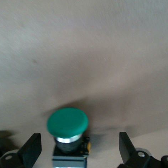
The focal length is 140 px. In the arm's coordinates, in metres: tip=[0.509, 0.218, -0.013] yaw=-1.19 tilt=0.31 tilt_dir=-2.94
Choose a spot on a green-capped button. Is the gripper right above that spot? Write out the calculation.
Green-capped button: pixel (67, 121)
Spot straight below the gripper: (80, 136)
Error right in the picture ~ -0.009 m
Error up in the picture ~ 0.038 m
Picture right, in the arm's axes = (cos(yaw), sin(yaw)) = (cos(-1.19), sin(-1.19)) = (0.372, -0.928)
Picture up, in the arm's axes = (-sin(yaw), cos(yaw)) = (0.928, 0.372)
Move = error right * picture right + error up * picture up = -0.009 * (0.372, -0.928) + 0.038 * (0.928, 0.372) = (0.032, 0.022) m
Target = tip + move = (0.509, 0.218) + (0.032, 0.022) = (0.541, 0.240) m
Distance to move = sqrt(0.032**2 + 0.022**2) = 0.039 m
Lined up (within 0.02 m)? 0.039 >= 0.02, so no
